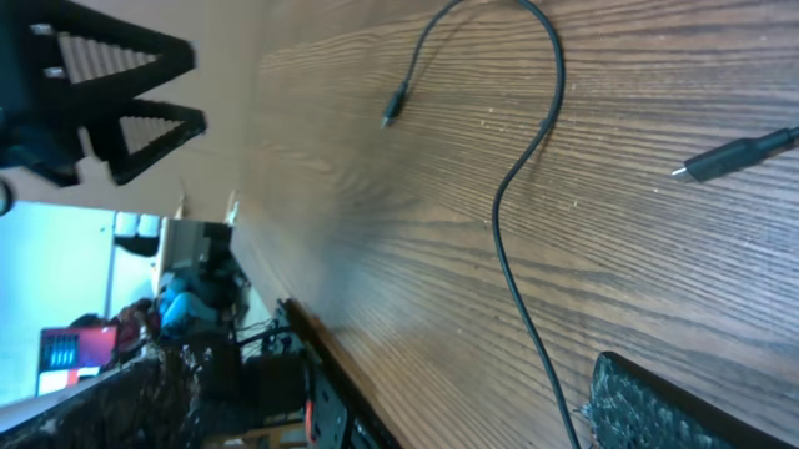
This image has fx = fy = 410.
<question>Should a person facing the camera turn left to look at the black plug at x=739, y=155?</question>
<answer>yes</answer>
<question>Pulled directly away from the camera, would the black plug at x=739, y=155 lead the way ahead of the small plug at x=397, y=100?</question>
<answer>no</answer>
<question>If a robot mixed up left and right and fetched what it thought was the right one of the black plug at x=739, y=155 and the small plug at x=397, y=100 in this image, which would it bring, the small plug at x=397, y=100 or the black plug at x=739, y=155?</question>
<answer>the small plug</answer>
